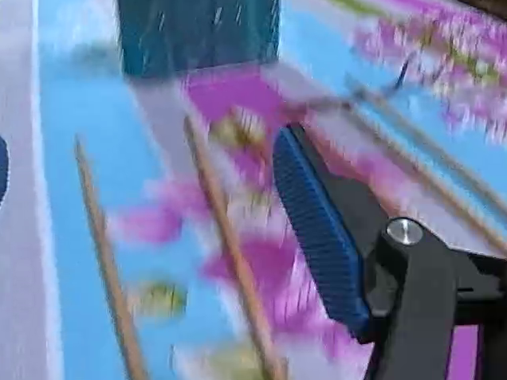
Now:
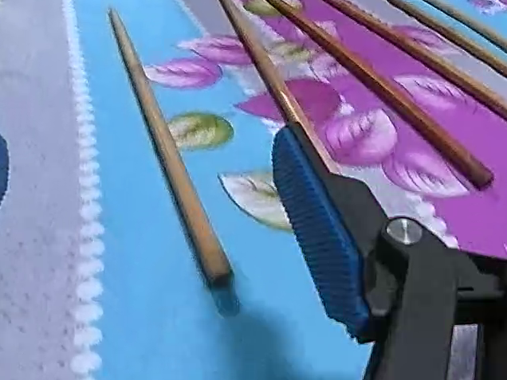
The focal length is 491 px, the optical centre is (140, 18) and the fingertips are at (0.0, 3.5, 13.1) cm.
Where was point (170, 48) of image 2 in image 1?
[134, 191]
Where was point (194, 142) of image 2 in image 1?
[150, 314]
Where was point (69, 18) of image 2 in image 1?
[37, 146]
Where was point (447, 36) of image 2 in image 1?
[410, 171]
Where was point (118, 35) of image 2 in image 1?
[83, 173]
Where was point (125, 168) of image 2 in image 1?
[85, 340]
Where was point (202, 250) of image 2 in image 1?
out of view
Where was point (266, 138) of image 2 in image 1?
[217, 310]
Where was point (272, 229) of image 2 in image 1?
out of view
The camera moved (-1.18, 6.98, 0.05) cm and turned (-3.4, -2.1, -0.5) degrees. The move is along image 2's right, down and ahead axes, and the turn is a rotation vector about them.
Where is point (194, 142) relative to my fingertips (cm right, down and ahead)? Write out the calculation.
Match in image 1: (150, 314)
Lens distortion: too large to triangulate
Estimated depth ≈ 19.8 cm
Right of the camera = (x - centre x) × depth / focal length = (194 - 140) × 19.8 / 491 = 2.2 cm
Down from the camera = (y - centre y) × depth / focal length = (142 - 18) × 19.8 / 491 = 5.0 cm
From the fingertips = (right, down, depth) - fingertips = (2.2, 5.0, 19.8) - (0.0, 3.5, 13.1) = (2.2, 1.5, 6.7) cm
Between the fingers? no
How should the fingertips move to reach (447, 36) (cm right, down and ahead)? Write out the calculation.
Match in image 1: (410, 171)
Lens distortion: too large to triangulate
Estimated depth ≈ 26.1 cm
Right of the camera ≈ 19.0 cm
Down from the camera ≈ 1.1 cm
From the fingertips = (right, down, depth) - fingertips = (19.0, 1.1, 26.1) - (0.0, 3.5, 13.1) = (19.0, -2.4, 13.0) cm
Between the fingers? no
